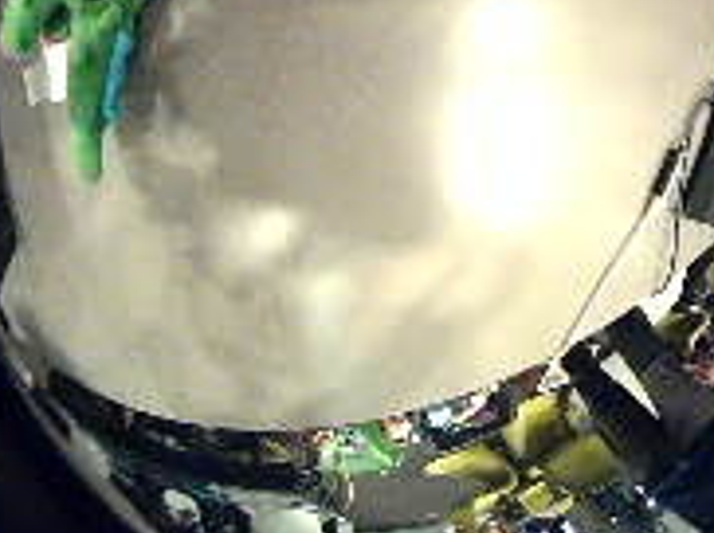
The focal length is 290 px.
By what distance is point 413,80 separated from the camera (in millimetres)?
143

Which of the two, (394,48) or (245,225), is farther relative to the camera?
(245,225)

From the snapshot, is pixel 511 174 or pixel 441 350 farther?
pixel 441 350

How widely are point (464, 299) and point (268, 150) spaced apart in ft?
0.62

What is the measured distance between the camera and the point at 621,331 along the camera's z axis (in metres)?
0.68

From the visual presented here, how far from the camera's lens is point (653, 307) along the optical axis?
3.573ft

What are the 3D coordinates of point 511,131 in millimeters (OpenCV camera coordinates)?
(101, -86, 165)

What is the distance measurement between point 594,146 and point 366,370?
28.5 centimetres

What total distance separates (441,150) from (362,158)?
50 millimetres

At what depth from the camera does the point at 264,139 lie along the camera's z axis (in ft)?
0.54

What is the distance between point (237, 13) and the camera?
121mm

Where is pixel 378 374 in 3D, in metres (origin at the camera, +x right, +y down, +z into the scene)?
(0.014, 0.102, 0.298)

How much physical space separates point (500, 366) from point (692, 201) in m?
0.33

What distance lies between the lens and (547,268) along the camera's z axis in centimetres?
24.9

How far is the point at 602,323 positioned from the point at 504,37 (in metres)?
0.41

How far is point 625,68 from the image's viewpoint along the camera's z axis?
13.1 cm

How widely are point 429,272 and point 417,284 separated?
0.043ft

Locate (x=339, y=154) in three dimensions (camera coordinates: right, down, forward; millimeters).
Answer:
(-13, -62, 170)

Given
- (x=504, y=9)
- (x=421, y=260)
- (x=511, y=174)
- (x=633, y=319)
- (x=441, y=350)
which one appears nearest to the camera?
(x=504, y=9)

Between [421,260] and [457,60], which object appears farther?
[421,260]

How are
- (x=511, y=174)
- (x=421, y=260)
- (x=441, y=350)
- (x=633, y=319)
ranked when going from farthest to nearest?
(x=633, y=319) → (x=441, y=350) → (x=421, y=260) → (x=511, y=174)

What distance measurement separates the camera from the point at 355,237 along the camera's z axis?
0.672 ft

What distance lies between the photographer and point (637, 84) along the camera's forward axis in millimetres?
140
